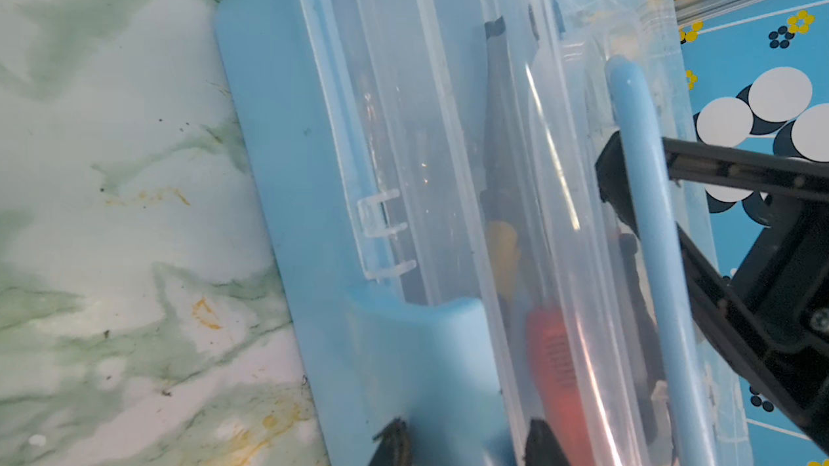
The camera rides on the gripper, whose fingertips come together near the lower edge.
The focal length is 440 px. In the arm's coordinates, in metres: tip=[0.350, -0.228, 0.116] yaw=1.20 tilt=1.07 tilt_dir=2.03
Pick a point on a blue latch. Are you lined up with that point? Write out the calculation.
Blue latch: at (443, 364)
Spot straight below the gripper: (238, 389)
Gap right in the image ~ -0.014 m, ignoring height (the point only appears right of the landing spot because of the viewpoint)
Gap up in the image ~ 0.017 m
Image right, in the arm's axes = (cos(yaw), sin(yaw)) = (cos(1.20), sin(1.20)) = (0.362, 0.932)
Image up, in the arm's axes = (-sin(yaw), cos(yaw)) = (-0.932, 0.362)
Move = gap right * image right + gap up * image up = -0.014 * (0.362, 0.932) + 0.017 * (-0.932, 0.362) = (-0.021, -0.007) m
Goal = tip + move = (0.350, -0.228) + (-0.021, -0.007) = (0.329, -0.235) m
Length of the move = sqrt((-0.021)**2 + (-0.007)**2) = 0.022 m
Lined up (within 0.02 m)? 0.022 >= 0.02, so no
